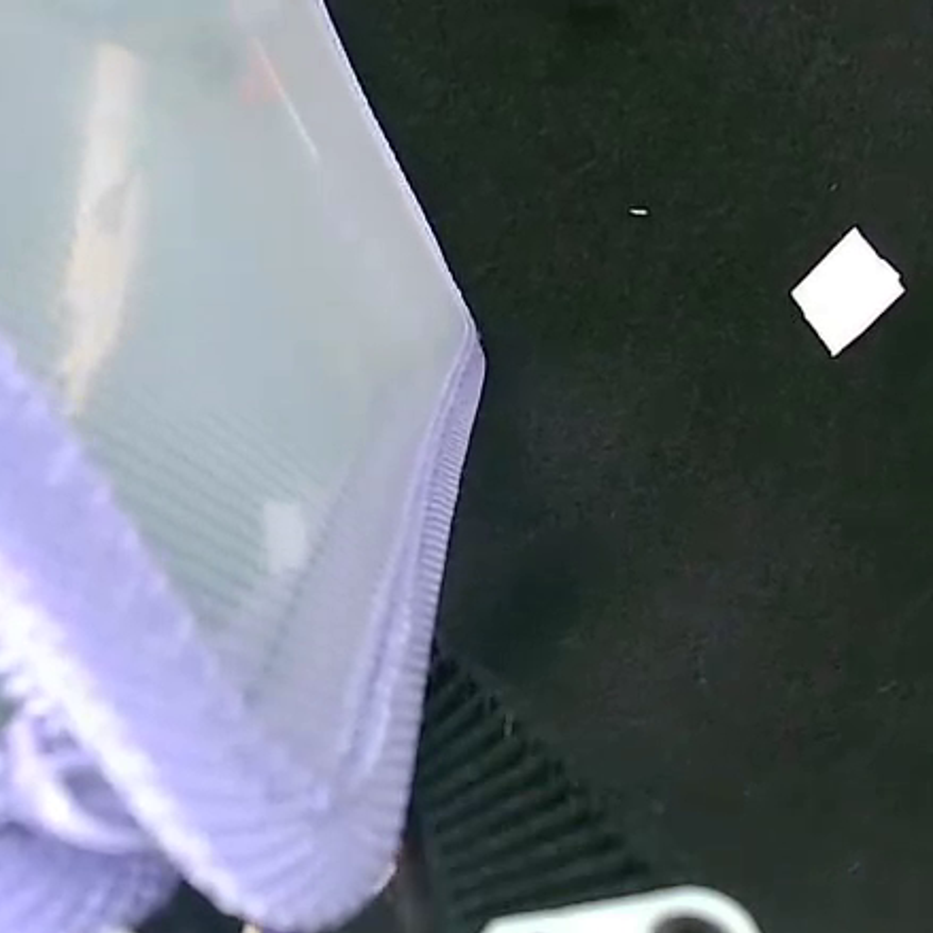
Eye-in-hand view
Q: teleop here, will the white paper scrap fit between the pads at 5 centimeters open?
A: Yep
Q: Need depth of the white paper scrap from the camera. (Unit: cm) A rough figure will do.
A: Depth: 25 centimeters.
